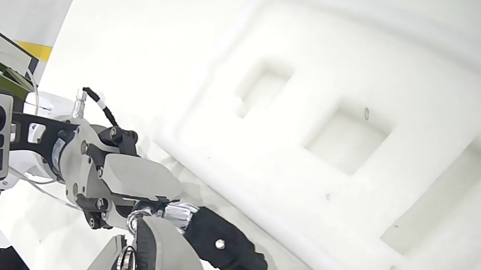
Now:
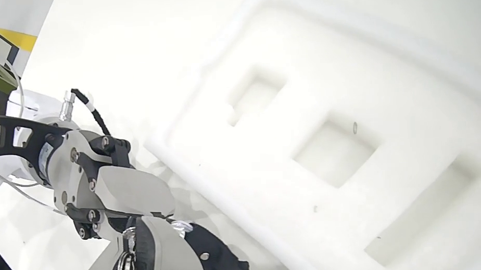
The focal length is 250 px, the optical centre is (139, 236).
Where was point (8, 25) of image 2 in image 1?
[28, 38]
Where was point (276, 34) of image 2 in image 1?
[284, 26]
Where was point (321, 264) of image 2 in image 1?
[335, 254]
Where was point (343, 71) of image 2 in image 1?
[352, 57]
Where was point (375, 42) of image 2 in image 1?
[384, 28]
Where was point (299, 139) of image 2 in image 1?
[309, 127]
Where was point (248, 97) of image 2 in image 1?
[257, 89]
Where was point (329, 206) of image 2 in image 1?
[342, 194]
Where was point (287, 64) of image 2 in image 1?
[295, 54]
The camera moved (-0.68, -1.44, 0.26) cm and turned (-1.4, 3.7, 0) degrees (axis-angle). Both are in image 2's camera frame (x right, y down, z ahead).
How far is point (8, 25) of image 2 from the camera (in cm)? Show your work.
Match in image 1: (28, 38)
Lens distortion: too large to triangulate
Depth ≈ 155.7 cm
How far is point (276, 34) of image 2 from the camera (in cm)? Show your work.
Match in image 1: (284, 26)
Lens distortion: too large to triangulate
Depth ≈ 22.6 cm
